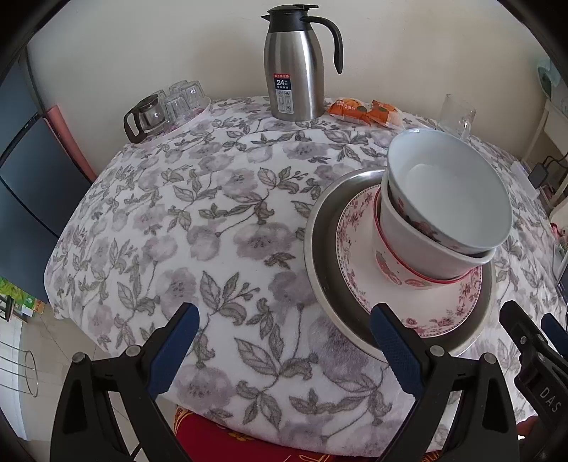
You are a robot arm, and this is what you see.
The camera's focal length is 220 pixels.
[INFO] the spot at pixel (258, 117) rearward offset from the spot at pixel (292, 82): 11cm
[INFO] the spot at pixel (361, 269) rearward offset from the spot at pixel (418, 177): 6cm
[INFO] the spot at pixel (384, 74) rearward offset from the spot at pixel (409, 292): 20cm
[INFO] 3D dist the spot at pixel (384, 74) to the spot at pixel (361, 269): 54cm
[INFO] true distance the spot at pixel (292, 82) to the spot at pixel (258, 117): 13cm
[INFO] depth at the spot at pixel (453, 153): 14cm
